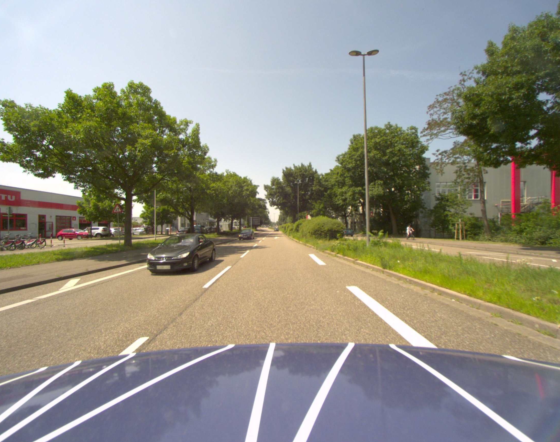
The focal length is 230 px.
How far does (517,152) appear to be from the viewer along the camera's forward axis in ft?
51.6

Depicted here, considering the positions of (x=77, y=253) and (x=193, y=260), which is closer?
(x=193, y=260)

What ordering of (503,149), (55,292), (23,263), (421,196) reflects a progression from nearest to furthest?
(55,292), (23,263), (503,149), (421,196)

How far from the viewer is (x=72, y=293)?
631cm

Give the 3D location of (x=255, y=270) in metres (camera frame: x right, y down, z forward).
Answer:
(-0.94, 1.91, 8.90)

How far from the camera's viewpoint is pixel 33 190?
108 ft

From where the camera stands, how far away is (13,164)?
11.8 m

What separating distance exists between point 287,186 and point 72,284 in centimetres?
4309

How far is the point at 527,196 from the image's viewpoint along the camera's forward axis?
136ft

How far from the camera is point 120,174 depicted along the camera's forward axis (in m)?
14.2

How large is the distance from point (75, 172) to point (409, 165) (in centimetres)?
3626

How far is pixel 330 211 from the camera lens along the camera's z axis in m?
70.2

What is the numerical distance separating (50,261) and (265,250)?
1099cm

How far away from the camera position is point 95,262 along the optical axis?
430 inches

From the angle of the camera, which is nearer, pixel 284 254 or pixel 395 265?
pixel 395 265

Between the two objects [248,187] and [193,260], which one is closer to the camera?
[193,260]

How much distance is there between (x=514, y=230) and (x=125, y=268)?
112 ft

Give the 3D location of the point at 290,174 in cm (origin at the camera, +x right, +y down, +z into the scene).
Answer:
(206, -941, 4833)

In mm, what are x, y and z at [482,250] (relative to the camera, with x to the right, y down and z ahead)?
(13784, 1999, 16275)

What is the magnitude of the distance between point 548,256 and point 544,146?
5.98m

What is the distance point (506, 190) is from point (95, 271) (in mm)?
56794

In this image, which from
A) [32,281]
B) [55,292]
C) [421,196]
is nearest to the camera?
[55,292]

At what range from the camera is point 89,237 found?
2861 cm
